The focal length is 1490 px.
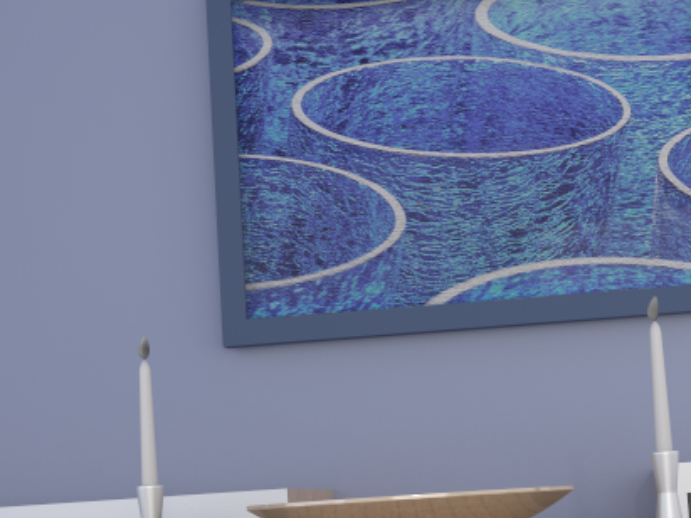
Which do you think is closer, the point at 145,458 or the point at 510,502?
the point at 510,502

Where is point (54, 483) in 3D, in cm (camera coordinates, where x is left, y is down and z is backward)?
(71, 55, -369)

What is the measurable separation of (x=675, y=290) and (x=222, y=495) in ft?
3.71

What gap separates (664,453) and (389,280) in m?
1.52

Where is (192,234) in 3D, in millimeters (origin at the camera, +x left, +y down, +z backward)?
(372, -57, -3717)

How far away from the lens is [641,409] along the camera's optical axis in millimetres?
3434

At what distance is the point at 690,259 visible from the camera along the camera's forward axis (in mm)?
3396

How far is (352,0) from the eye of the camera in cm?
366

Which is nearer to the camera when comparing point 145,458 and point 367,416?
point 145,458

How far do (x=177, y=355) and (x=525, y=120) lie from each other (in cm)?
102

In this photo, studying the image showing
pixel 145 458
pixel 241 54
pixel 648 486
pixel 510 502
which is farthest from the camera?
pixel 241 54

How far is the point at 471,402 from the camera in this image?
3.52m

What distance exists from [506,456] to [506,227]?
1.77ft

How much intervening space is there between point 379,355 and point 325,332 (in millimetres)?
145

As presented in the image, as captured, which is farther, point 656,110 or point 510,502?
point 656,110

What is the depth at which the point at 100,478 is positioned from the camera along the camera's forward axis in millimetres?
3669

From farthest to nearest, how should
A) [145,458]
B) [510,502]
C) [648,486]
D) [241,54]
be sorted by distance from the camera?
1. [241,54]
2. [648,486]
3. [145,458]
4. [510,502]

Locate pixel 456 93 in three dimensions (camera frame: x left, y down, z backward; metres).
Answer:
(-0.27, -0.39, -3.57)

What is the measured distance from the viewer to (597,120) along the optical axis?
349 cm

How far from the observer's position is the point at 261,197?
11.9ft

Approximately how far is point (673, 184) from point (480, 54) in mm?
554

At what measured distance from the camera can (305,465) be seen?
3574mm

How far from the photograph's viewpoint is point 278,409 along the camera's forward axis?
3607mm
